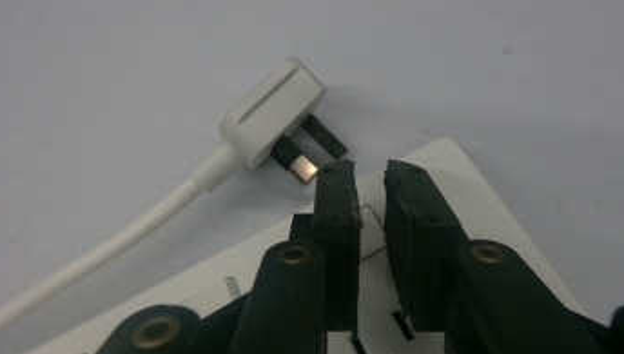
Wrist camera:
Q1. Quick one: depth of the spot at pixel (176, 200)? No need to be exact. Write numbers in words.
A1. thirteen centimetres

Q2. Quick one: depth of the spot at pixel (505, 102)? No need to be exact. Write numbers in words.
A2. fifteen centimetres

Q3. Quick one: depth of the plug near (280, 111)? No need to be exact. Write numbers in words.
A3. thirteen centimetres

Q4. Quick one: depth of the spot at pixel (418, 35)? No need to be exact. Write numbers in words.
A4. seventeen centimetres

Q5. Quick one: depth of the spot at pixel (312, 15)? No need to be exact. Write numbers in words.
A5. eighteen centimetres

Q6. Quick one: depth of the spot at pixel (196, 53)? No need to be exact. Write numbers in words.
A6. nineteen centimetres

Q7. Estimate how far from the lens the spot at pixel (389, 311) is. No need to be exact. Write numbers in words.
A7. ten centimetres

